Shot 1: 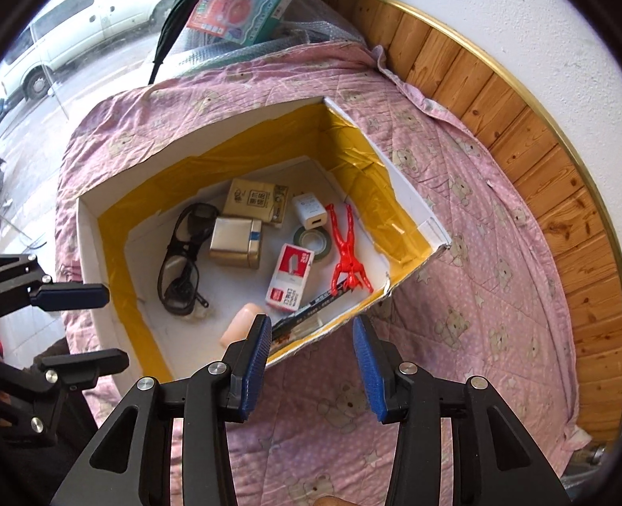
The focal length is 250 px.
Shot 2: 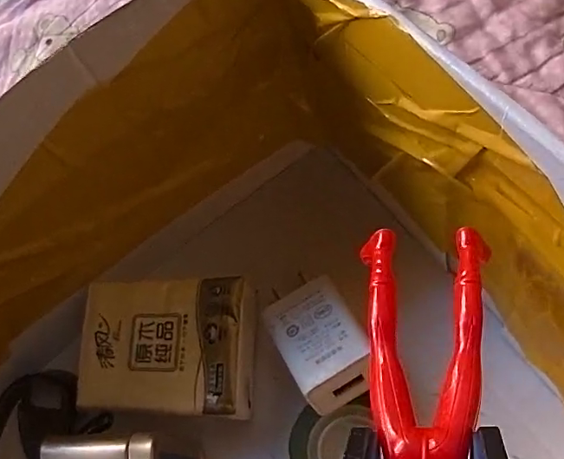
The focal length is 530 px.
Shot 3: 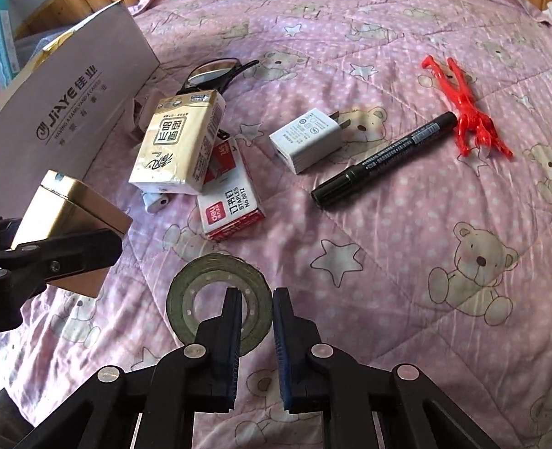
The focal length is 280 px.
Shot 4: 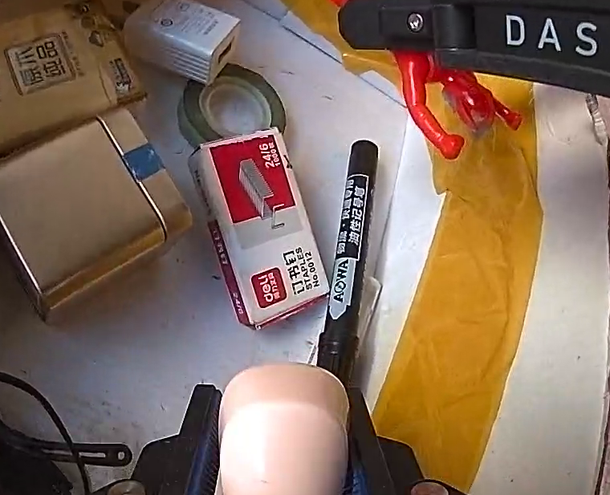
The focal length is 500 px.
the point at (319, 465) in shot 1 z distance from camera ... 214 millimeters
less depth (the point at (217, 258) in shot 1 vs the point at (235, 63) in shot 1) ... the point at (217, 258) in shot 1
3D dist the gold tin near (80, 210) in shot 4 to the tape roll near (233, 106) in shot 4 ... 103 millimeters
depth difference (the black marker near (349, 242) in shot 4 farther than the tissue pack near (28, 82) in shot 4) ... 59 millimeters
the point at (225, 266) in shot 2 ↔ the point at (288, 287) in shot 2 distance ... 32 millimeters
